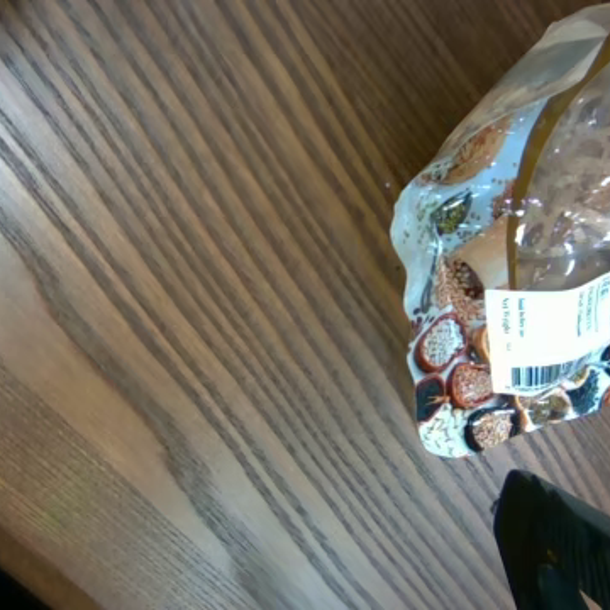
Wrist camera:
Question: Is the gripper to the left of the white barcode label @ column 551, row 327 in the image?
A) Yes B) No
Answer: A

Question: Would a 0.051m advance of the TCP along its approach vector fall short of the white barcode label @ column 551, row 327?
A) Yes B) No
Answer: A

